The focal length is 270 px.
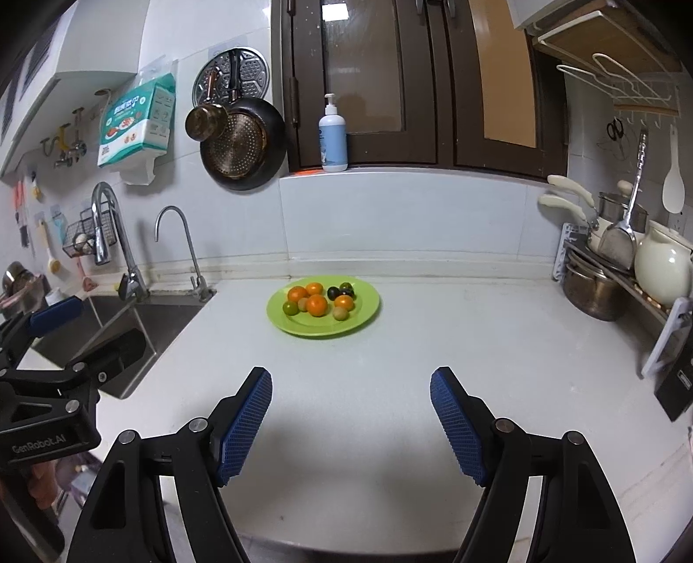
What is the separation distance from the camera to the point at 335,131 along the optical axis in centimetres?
52.0

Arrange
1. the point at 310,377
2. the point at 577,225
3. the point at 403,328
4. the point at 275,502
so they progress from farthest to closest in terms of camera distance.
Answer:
the point at 577,225, the point at 403,328, the point at 310,377, the point at 275,502

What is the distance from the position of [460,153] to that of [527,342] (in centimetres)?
45.0

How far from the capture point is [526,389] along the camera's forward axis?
0.983 ft

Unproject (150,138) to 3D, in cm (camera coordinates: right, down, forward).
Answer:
(-45.9, -34.5, 44.5)

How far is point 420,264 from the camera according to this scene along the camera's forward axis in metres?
0.62

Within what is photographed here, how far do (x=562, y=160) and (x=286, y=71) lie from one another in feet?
2.47

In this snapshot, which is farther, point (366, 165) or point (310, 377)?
point (366, 165)

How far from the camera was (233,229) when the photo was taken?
641mm

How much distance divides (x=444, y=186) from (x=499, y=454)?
575mm

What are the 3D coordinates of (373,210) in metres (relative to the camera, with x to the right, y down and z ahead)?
(0.060, -0.159, 0.587)

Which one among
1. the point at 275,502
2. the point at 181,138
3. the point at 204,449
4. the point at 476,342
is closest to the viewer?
the point at 204,449

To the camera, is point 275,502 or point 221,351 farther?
point 221,351

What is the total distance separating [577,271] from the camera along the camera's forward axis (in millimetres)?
446

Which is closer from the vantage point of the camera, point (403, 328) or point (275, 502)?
point (275, 502)

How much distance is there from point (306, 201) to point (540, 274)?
0.62 m

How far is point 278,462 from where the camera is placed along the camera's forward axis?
0.24 m

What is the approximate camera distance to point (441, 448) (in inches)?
9.75

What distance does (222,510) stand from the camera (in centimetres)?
4.3

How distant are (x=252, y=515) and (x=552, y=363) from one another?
469 mm

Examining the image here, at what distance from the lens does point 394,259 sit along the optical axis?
2.039 ft

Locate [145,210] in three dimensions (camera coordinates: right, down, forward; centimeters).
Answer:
(-60.7, -22.3, 63.4)

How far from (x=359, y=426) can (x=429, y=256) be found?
17.36 inches
